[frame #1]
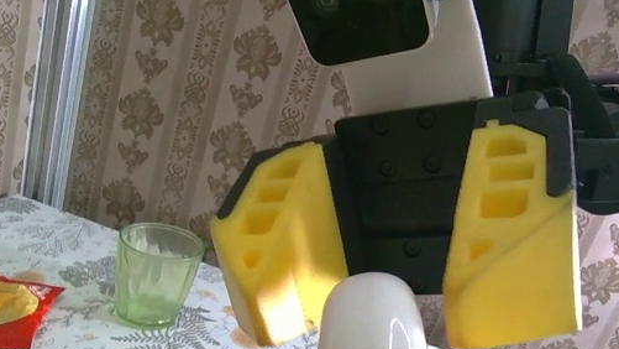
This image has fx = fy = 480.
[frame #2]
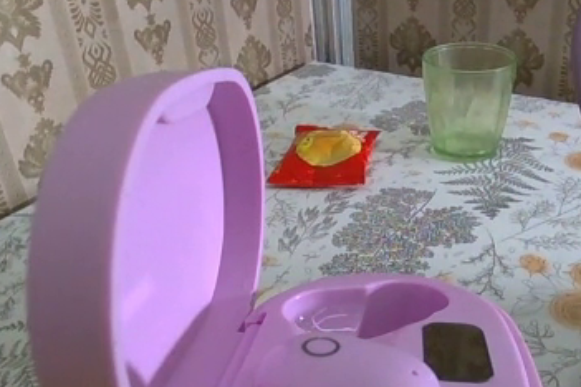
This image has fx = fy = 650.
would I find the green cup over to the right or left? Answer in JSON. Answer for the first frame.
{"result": "left"}
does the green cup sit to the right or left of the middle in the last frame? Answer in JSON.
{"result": "right"}
